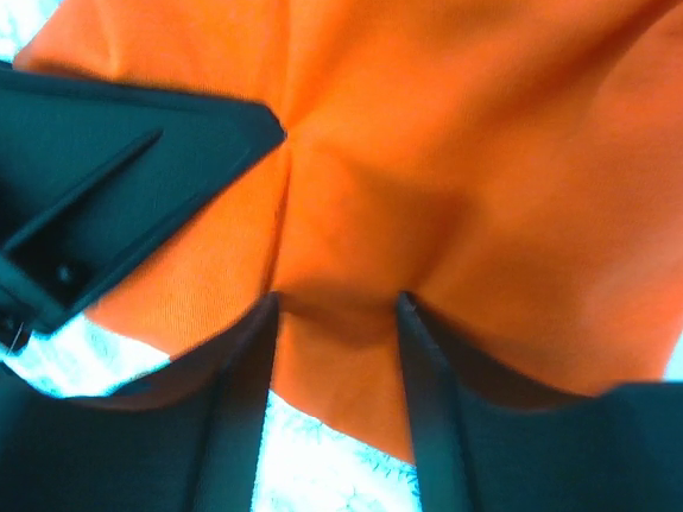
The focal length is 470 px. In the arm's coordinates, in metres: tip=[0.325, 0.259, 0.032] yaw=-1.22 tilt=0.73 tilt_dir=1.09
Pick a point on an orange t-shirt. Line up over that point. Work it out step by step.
Orange t-shirt: pixel (500, 118)
Going straight down, the gripper lands at: (337, 301)
Gap right in the image: about 0.043 m
Gap up in the image: about 0.059 m
Image right, in the arm's axes = (cos(yaw), sin(yaw)) = (cos(-1.22), sin(-1.22)) = (0.344, -0.939)
Image up, in the arm's axes = (-sin(yaw), cos(yaw)) = (0.939, 0.344)
Move = gap right * image right + gap up * image up = 0.043 * (0.344, -0.939) + 0.059 * (0.939, 0.344) = (0.070, -0.020) m
New position = tip + move = (0.325, 0.259) + (0.070, -0.020) = (0.395, 0.239) m
Length of the move = sqrt(0.070^2 + (-0.020)^2) = 0.073 m
Lined up to begin with (within 0.02 m)? 0.073 >= 0.02, so no
